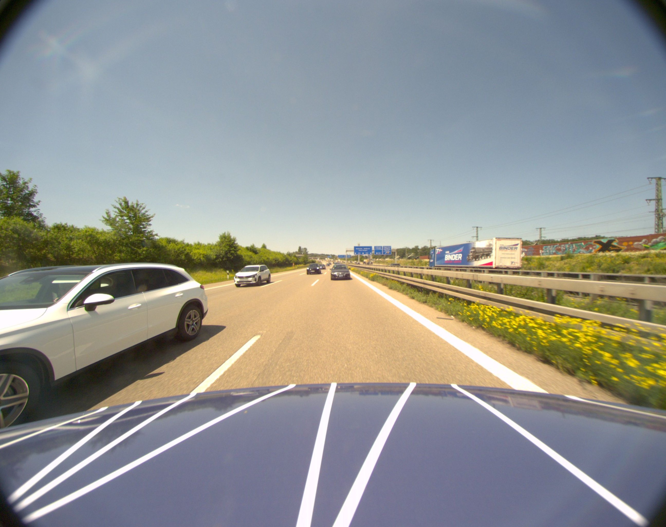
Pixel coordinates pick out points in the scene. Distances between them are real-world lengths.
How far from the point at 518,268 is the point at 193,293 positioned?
24588 mm

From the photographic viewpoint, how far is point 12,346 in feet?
7.51

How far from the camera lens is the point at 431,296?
1002 cm

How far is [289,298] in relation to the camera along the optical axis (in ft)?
37.4

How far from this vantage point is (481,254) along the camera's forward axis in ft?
81.1

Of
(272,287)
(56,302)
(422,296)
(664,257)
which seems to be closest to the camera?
(56,302)

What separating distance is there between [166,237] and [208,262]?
6954 mm

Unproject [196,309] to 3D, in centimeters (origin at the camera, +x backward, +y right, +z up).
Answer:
(-533, -313, -98)

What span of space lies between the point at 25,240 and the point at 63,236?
318cm

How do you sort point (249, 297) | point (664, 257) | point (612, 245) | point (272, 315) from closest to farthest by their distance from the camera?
1. point (272, 315)
2. point (249, 297)
3. point (664, 257)
4. point (612, 245)

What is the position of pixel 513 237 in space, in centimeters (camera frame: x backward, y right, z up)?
(-2018, 1545, 245)

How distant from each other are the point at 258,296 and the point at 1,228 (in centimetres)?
1900

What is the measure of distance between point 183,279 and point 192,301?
1.90ft

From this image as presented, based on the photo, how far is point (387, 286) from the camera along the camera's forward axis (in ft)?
48.2

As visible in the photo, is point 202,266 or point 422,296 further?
point 202,266

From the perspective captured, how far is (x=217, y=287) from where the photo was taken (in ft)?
63.0

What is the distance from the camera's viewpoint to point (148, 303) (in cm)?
397

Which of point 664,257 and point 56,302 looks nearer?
point 56,302

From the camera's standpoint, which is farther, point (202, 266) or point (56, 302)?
point (202, 266)

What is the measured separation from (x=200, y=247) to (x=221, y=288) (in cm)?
2613

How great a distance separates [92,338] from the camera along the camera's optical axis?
2949 mm

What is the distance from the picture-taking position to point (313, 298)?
11234mm

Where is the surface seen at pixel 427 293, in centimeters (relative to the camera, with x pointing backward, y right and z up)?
(-1026, 408, -119)
